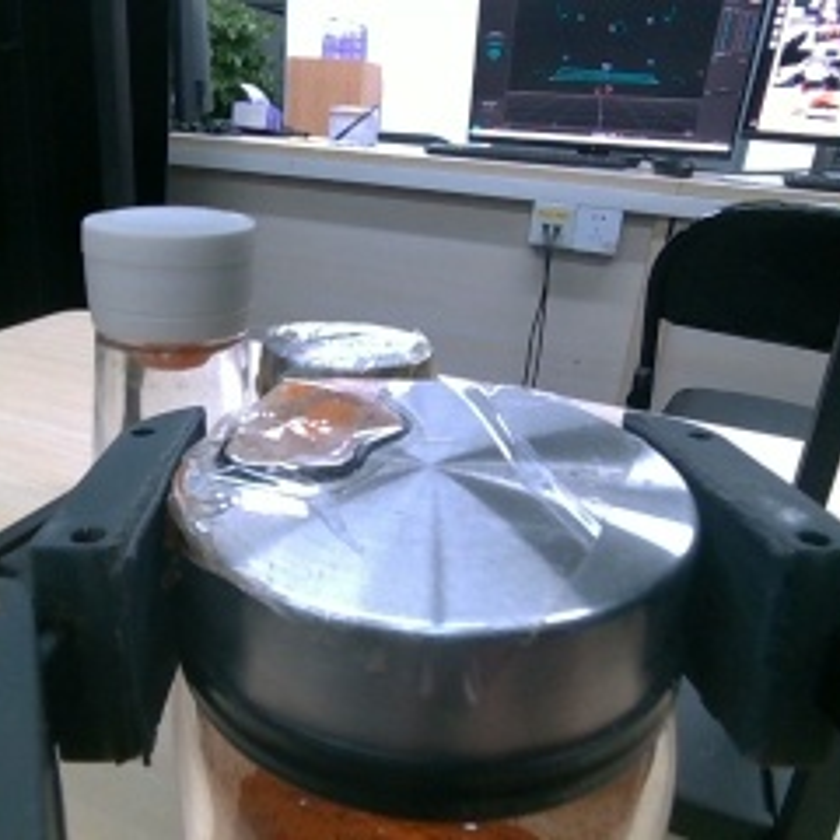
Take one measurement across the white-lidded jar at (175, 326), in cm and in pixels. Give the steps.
Real size ≈ 4.6 cm
Edges: (95, 332), (245, 321)
Size in pixels = sqrt((245 - 95)^2 + (332 - 321)^2) = 150 px
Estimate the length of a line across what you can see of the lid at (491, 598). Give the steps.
Real size ≈ 4.6 cm
Edges: (187, 598), (680, 598)
Size in pixels = 680 - 187 = 493 px
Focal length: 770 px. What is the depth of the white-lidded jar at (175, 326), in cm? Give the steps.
Distance = focal length * real size / size in pixels = 770 * 4.6 / 150 = 23.6 cm
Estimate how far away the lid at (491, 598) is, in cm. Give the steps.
Distance = focal length * real size / size in pixels = 770 * 4.6 / 493 = 7.2 cm
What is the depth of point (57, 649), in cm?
6.8
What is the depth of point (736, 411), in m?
1.256
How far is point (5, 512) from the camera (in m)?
0.378
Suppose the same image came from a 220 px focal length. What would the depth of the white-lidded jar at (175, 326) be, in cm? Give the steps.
Distance = focal length * real size / size in pixels = 220 * 4.6 / 150 = 6.7 cm
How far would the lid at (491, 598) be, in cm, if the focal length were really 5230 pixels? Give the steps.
Distance = focal length * real size / size in pixels = 5230 * 4.6 / 493 = 48.8 cm
